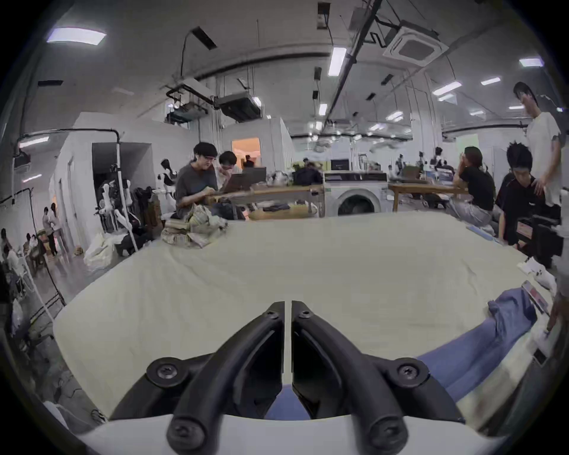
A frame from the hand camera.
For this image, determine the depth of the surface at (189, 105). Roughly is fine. approximately 370 centimeters
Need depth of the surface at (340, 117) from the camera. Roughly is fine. approximately 643 centimeters
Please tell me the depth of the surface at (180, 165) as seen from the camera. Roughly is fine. approximately 452 centimeters
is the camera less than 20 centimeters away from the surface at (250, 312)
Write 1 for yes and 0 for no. 0
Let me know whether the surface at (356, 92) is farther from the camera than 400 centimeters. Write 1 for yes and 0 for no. 1
